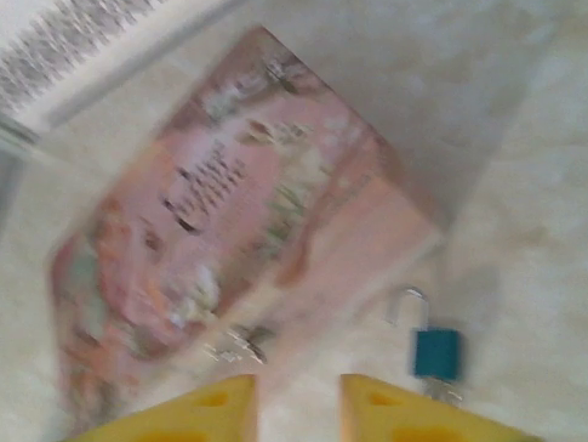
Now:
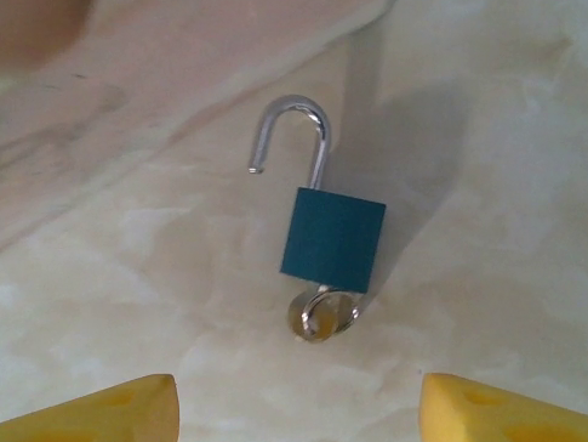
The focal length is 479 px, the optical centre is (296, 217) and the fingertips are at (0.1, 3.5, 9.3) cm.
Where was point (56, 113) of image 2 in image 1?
[301, 304]
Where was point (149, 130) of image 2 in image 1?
[338, 312]
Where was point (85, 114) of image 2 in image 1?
[311, 305]
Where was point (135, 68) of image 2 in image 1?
[327, 283]
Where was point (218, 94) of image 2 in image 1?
[367, 291]
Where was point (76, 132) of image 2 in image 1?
[308, 314]
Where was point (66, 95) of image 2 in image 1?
[304, 296]
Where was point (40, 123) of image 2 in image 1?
[296, 309]
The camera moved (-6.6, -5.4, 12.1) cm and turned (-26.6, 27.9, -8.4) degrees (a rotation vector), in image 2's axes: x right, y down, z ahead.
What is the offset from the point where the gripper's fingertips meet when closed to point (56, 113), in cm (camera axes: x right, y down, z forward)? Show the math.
In image 1: (301, 304)
Lens distortion: small
With the camera's turn undone = (301, 304) rotated by (26.6, -27.9, 8.4) degrees = (44, 49)
Disparity in y = 49 − 113 = -64 px
Pixels from centre = 49 − 217 = -168 px
Depth = (focal length × move down − pixels from centre × move ahead) / disparity = (479 × (-5.4) − (-168) × 12.1) / (-64) = (-2586.6 − (-2032.8)) / (-64) = -553.8 / (-64) = 8.7 cm
Right of the camera = (x − centre x) × depth / focal length = (56 − 296) × 8.7 / 479 = -4.4 cm
Down from the camera = (y − centre y) × depth / focal length = (113 − 217) × 8.7 / 479 = -1.9 cm
From the fingertips = (right, down, depth) − fingertips = (-4.4, -1.9, 8.7) − (0.1, 3.5, 9.3) = (-4.5, -5.4, -0.6) cm
Is that point where the fingertips would close? no
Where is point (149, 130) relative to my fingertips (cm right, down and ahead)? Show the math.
In image 1: (338, 312)
Lens distortion: small
With the camera's turn undone = (338, 312) rotated by (26.6, -27.9, 8.4) degrees = (90, 66)
Disparity in y = 66 − 130 = -64 px
Pixels from centre = 66 − 217 = -151 px
Depth = (focal length × move down − pixels from centre × move ahead) / disparity = (479 × (-5.4) − (-151) × 12.1) / (-64) = (-2586.6 − (-1827.1)) / (-64) = -759.5 / (-64) = 11.9 cm
Right of the camera = (x − centre x) × depth / focal length = (149 − 296) × 11.9 / 479 = -3.7 cm
Down from the camera = (y − centre y) × depth / focal length = (130 − 217) × 11.9 / 479 = -2.2 cm
From the fingertips = (right, down, depth) − fingertips = (-3.7, -2.2, 11.9) − (0.1, 3.5, 9.3) = (-3.8, -5.7, 2.6) cm
Is that point where the fingertips would close? no
